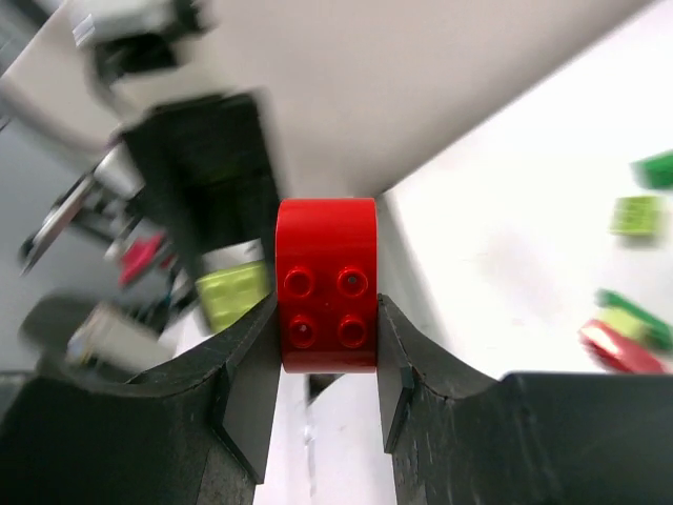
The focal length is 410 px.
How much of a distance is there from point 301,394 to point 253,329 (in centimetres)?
52.7

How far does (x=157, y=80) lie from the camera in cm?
27.7

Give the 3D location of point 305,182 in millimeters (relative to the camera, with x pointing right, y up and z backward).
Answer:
(-80, 133, -820)

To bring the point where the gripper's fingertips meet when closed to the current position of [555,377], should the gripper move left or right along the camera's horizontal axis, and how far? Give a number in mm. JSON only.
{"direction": "right", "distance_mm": 23}

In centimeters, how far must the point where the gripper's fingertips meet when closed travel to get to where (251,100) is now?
14.2

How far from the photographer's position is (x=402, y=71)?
0.717 metres

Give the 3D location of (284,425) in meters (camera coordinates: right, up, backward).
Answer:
(-0.086, -0.248, -0.579)

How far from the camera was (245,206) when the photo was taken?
24.7 cm

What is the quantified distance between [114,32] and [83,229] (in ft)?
4.547

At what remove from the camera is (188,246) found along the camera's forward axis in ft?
0.768

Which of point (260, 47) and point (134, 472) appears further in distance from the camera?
point (260, 47)

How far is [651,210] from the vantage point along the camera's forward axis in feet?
1.352

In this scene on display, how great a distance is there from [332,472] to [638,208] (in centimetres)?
44.1

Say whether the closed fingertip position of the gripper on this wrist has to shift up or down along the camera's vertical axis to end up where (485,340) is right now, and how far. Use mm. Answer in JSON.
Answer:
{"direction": "down", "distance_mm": 83}

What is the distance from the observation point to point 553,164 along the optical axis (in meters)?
0.559

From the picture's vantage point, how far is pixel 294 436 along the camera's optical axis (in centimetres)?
55.3

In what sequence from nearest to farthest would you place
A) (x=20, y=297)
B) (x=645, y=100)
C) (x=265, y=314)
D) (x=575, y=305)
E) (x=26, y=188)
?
(x=265, y=314), (x=575, y=305), (x=645, y=100), (x=26, y=188), (x=20, y=297)

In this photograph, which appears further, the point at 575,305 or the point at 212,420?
the point at 575,305

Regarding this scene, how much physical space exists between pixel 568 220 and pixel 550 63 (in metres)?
0.401

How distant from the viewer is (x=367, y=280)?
0.419 ft

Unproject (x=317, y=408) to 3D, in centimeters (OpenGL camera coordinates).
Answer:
(-3.9, -21.5, -55.7)

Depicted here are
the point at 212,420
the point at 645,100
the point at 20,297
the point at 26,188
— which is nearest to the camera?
the point at 212,420

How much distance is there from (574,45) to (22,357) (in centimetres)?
295.3

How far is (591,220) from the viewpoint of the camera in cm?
47.0

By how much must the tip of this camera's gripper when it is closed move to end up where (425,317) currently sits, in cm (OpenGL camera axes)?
(11.0, -6.9, -39.1)

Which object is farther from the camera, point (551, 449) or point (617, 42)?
point (617, 42)

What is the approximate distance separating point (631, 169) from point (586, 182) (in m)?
0.048
